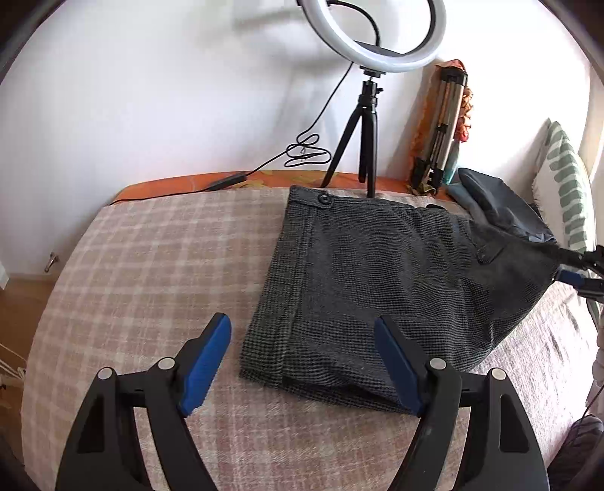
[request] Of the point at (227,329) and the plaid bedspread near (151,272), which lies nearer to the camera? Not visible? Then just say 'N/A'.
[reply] I'd say the point at (227,329).
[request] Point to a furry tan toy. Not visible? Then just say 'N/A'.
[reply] N/A
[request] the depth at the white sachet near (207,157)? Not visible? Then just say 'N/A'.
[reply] N/A
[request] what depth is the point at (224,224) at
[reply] Close to 29.4cm.
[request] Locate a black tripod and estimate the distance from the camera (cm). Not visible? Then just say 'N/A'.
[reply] (362,144), 36.1cm
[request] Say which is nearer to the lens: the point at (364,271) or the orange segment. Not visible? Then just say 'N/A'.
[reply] N/A
